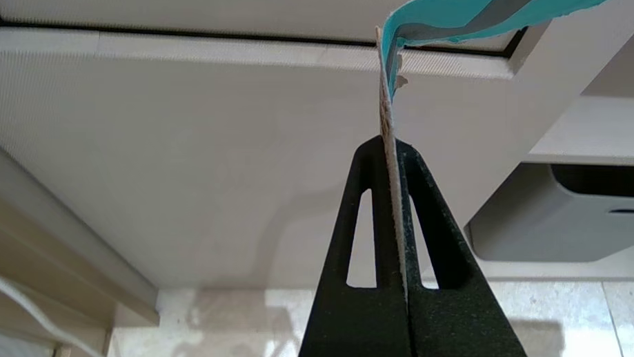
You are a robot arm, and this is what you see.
Distance from camera to the spot at (x=226, y=281): does it exceed 1 metre? (yes/no)
=> No
Distance from camera to the spot at (x=322, y=17): does it exceed 0.5 metres? (yes/no)
=> No
Distance from camera to the spot at (x=22, y=320): does it exceed 0.3 metres? (yes/no)
=> Yes
Distance from camera to the spot at (x=38, y=248): does it exceed 0.22 metres? (yes/no)
=> Yes
Distance from camera to the spot at (x=292, y=201): does it exceed 0.2 metres? (yes/no)
=> Yes
